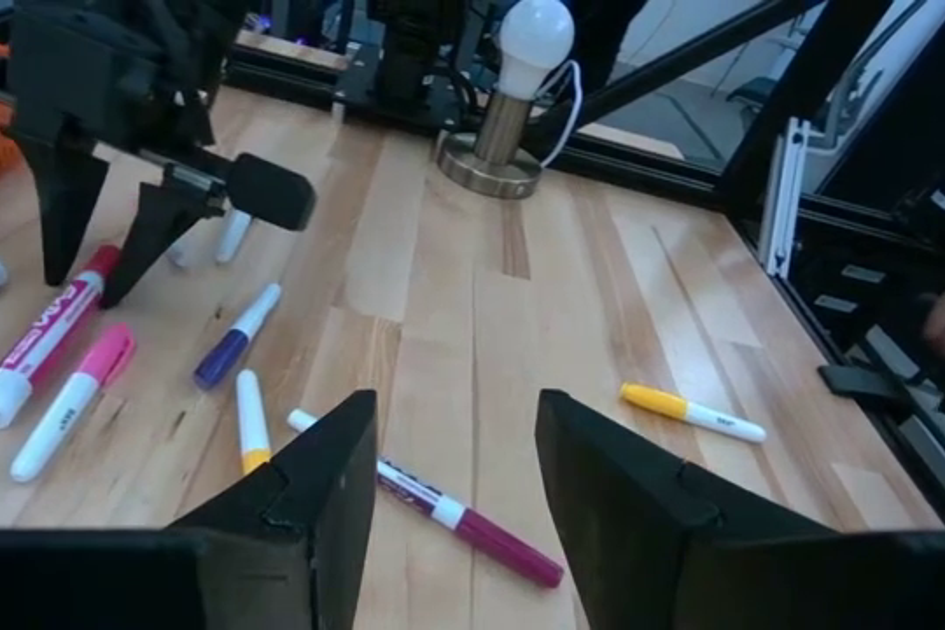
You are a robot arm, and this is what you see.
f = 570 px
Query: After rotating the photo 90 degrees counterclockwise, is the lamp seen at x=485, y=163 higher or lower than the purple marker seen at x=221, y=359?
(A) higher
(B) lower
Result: (A)
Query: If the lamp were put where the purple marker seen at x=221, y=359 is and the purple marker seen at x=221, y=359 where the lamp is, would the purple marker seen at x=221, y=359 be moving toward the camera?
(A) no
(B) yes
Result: (A)
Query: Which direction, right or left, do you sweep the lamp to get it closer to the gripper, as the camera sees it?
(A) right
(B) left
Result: (B)
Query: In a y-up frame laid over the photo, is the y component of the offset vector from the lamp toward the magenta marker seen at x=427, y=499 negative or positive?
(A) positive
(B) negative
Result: (B)
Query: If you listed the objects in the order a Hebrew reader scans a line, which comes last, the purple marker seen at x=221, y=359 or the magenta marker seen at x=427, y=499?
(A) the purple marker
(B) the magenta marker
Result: (A)
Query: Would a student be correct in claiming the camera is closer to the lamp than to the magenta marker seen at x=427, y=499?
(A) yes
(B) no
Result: (B)
